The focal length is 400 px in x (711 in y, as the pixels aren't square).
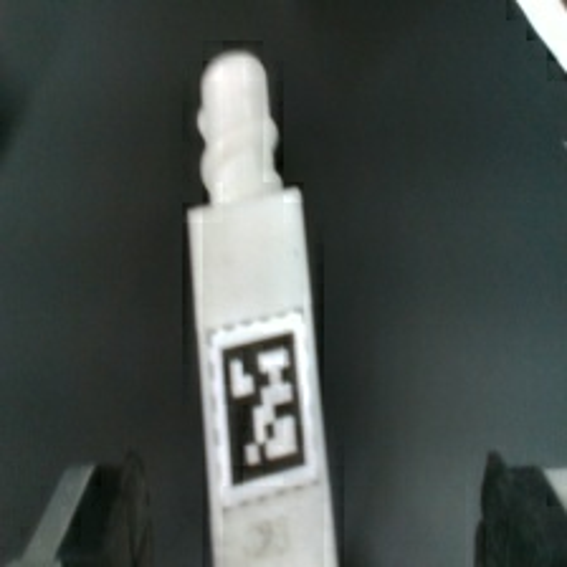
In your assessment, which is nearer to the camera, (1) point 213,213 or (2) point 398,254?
(1) point 213,213

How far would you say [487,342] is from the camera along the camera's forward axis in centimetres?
14.2

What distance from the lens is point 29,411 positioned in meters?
0.126

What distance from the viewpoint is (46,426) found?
0.127 m

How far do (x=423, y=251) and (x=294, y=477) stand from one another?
70 mm

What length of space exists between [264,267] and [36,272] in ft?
0.257

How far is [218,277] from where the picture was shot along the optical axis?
106 mm

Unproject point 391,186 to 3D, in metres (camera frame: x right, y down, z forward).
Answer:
(0.037, -0.019, 0.144)

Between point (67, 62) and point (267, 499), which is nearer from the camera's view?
point (267, 499)

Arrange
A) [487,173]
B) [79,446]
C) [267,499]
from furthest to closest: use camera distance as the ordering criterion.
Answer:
[487,173], [79,446], [267,499]

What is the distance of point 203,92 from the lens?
12.0 cm

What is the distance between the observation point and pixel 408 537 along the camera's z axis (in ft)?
0.439

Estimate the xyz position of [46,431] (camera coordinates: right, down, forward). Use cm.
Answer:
(-7.6, 2.7, 12.6)

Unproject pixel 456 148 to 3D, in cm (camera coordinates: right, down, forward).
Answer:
(6.2, -2.7, 14.8)

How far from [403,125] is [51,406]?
13.1cm

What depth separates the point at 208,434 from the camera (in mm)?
102

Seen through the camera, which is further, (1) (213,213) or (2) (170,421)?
(2) (170,421)

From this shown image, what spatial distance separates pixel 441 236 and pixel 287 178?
0.187 ft

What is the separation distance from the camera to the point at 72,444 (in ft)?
0.416

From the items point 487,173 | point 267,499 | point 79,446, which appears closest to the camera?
point 267,499

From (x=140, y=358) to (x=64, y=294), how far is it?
0.027 m

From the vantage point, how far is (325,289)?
139 millimetres

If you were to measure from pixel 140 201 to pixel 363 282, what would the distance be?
0.255ft
